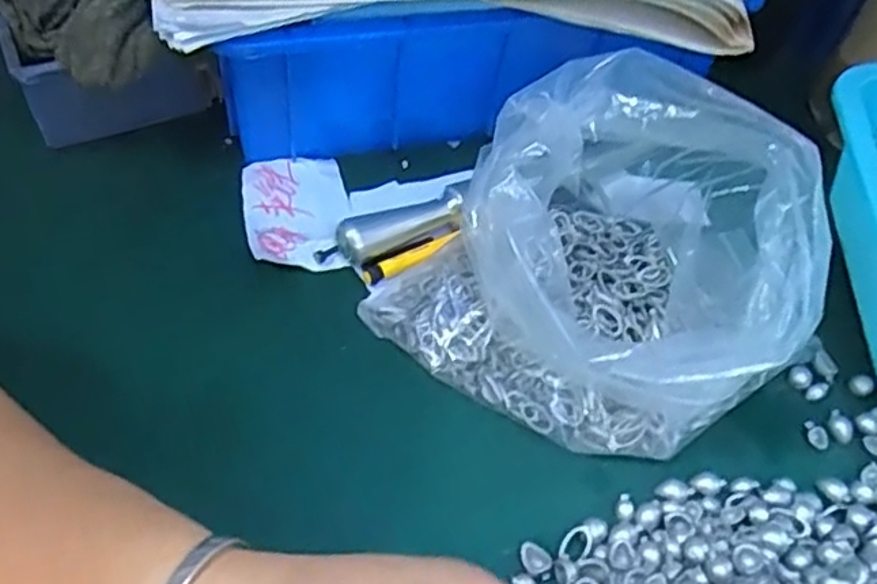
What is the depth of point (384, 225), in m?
0.367
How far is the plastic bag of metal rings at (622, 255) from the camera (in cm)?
32.6
